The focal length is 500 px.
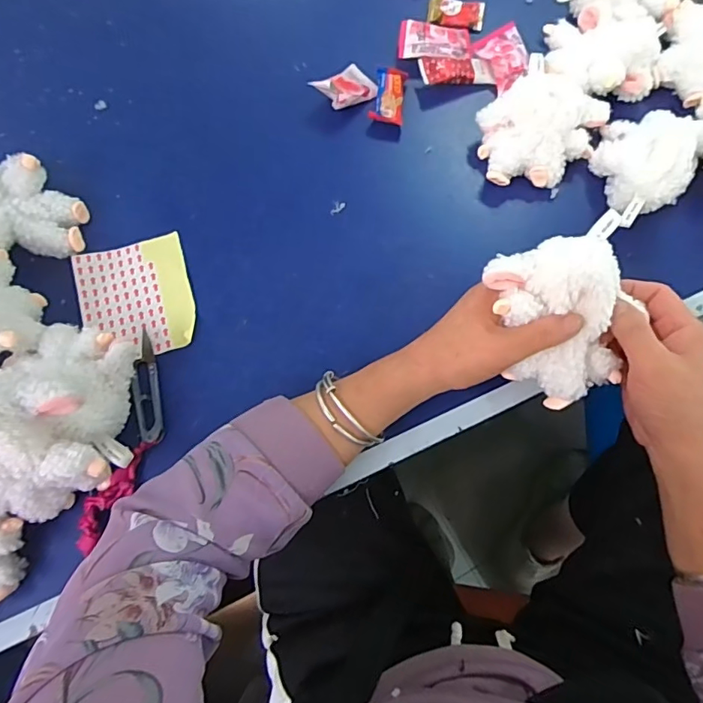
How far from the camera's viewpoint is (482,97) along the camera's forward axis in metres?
0.54

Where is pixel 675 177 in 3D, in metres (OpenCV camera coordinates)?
(0.283, -0.152, 0.434)

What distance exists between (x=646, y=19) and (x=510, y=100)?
7.15 inches

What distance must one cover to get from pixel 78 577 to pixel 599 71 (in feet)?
2.02

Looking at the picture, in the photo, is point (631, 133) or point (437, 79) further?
point (437, 79)

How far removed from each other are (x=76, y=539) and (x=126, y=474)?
0.06 meters

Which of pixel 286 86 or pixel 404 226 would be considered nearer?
pixel 404 226

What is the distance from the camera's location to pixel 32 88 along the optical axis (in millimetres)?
565

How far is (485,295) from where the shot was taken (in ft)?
1.23

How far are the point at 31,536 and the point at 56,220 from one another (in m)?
0.28

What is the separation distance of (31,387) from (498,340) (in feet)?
1.07

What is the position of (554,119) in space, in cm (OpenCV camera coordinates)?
(19.0, -21.6, 46.3)

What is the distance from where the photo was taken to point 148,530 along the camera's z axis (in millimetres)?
310

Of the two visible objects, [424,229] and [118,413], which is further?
[424,229]

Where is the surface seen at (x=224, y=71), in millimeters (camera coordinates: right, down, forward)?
(-144, -319, 566)

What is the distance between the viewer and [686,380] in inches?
13.10

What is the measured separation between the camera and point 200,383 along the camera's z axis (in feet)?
1.42

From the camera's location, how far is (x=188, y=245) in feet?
1.59

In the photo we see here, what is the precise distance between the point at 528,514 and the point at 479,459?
1.184 feet

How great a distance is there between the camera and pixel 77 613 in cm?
27.2

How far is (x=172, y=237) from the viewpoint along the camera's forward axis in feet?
1.60

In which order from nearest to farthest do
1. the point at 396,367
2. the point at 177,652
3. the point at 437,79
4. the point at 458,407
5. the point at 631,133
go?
1. the point at 177,652
2. the point at 396,367
3. the point at 458,407
4. the point at 631,133
5. the point at 437,79

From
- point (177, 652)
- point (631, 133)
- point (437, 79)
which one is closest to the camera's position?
point (177, 652)
